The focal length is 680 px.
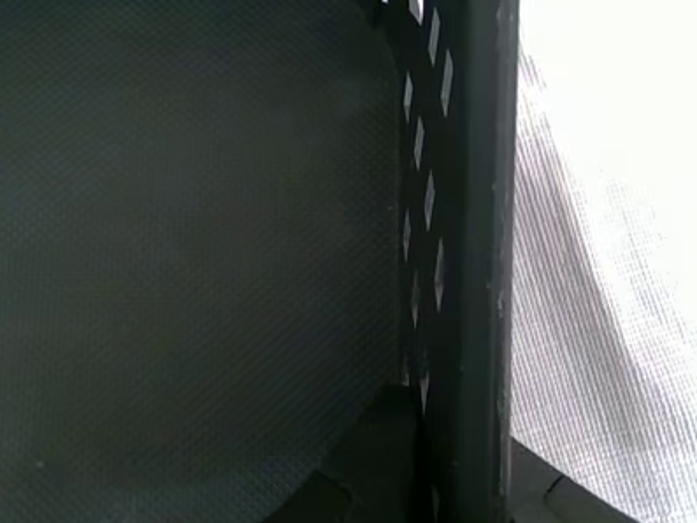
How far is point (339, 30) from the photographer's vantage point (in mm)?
134

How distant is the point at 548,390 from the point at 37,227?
0.326 feet

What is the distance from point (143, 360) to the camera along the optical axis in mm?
124

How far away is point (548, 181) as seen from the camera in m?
0.13

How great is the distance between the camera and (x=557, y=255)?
0.418 feet

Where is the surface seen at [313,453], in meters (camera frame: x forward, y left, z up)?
(0.121, 0.006, -0.035)

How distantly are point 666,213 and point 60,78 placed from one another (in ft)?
0.39

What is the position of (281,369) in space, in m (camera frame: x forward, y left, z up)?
(0.124, 0.012, -0.020)

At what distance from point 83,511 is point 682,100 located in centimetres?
13.8

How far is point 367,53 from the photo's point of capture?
13.3 cm

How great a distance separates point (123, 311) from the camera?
0.12m

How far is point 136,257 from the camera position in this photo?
127mm

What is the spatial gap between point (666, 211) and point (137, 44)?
10.7 centimetres

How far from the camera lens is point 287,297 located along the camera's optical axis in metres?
0.13

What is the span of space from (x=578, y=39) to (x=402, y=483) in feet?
0.34

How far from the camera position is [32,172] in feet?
0.42

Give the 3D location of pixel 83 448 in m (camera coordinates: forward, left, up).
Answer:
(0.121, 0.048, -0.034)

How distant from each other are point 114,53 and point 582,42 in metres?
0.09
